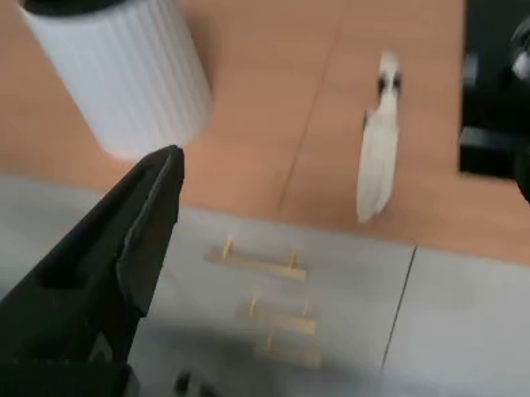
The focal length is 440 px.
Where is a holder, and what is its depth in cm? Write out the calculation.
Location: (119, 53)
Opposite edges: (62, 78), (186, 24)
Span in the image = sqrt((186 - 62)**2 + (78 - 24)**2) = 135 px
Actual span ~ 13.8 cm
Depth = focal length * actual span / span in the image = 440 * 13.8 / 135 = 45.0 cm
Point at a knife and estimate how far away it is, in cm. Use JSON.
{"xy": [378, 140], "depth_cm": 53.7}
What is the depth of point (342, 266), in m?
0.577
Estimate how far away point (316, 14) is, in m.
0.726
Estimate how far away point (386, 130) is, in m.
0.544
